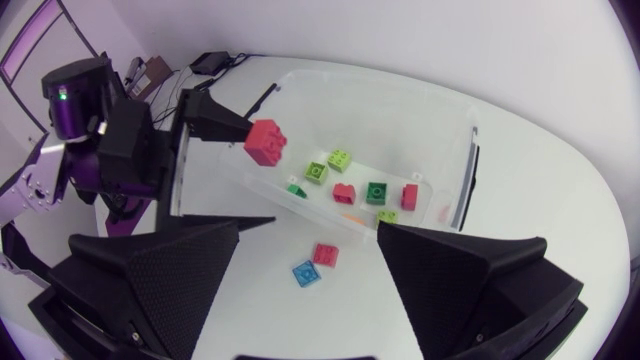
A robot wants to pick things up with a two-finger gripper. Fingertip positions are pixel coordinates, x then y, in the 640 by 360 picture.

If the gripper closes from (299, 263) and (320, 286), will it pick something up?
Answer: Yes

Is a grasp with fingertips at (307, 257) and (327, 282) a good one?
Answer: No

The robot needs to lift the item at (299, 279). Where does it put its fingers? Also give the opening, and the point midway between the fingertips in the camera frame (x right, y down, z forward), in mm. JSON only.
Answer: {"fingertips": [[287, 266], [333, 283]], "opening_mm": 82, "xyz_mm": [-3, 166, 328]}

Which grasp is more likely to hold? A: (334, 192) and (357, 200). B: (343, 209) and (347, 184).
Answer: B

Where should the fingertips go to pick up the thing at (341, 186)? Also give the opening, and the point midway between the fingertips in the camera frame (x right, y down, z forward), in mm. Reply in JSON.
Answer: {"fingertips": [[341, 211], [350, 183]], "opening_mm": 52, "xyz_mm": [59, 48, 379]}

